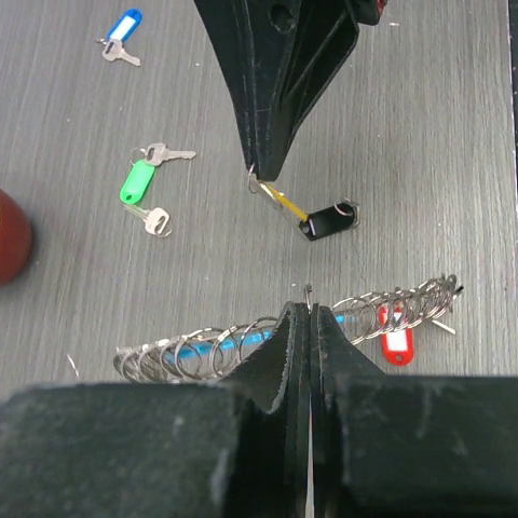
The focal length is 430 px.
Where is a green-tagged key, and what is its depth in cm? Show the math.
Pixel: (134, 189)
Endpoints: (127, 203), (146, 164)
Apparent span = √((146 - 127)² + (203 - 164)²) = 43 px
Physical span ≈ 4.1 cm
Depth = focal length × physical span / apparent span = 430 × 4.1 / 43 = 41.0 cm
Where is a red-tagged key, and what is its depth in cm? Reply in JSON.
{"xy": [397, 344], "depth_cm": 30.1}
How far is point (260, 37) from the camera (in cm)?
14.9
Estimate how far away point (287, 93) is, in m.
0.177
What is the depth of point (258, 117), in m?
0.175
